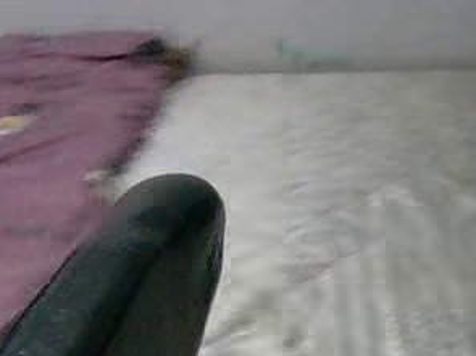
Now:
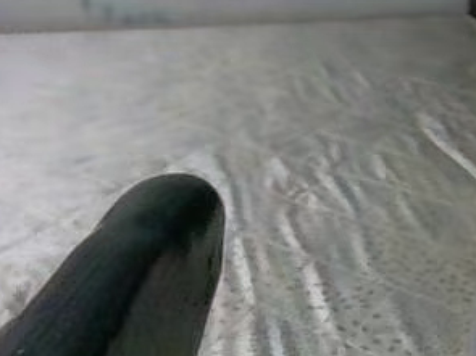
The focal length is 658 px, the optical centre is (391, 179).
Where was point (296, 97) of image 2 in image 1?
[474, 138]
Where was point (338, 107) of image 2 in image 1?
out of view
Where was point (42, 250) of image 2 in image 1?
[275, 260]
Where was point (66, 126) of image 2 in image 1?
[278, 156]
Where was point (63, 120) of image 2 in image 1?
[275, 150]
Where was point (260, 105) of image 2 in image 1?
[443, 144]
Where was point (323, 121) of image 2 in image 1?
out of view
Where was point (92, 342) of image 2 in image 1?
on the gripper
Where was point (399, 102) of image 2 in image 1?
out of view
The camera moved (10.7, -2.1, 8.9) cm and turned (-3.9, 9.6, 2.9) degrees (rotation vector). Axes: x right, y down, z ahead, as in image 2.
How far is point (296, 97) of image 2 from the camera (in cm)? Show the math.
Match in image 1: (474, 138)
Lens distortion: small
Corrected for the turn = (474, 138) rotated by (3.9, -9.6, -2.9) degrees = (360, 92)
Parallax in x = 360 − 296 = 64 px
Pixels from centre = 360 − 391 = -31 px
Depth = (focal length × move right − pixels from centre × move ahead) / parallax = (658 × 10.7 − (-31) × 8.9) / 64 = (7040.6 − (-275.9)) / 64 = 7316.5 / 64 = 114.3 cm
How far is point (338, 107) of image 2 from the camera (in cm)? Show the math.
Match in image 1: out of view, so can't triangulate
Depth by eye ≈ 111.5 cm
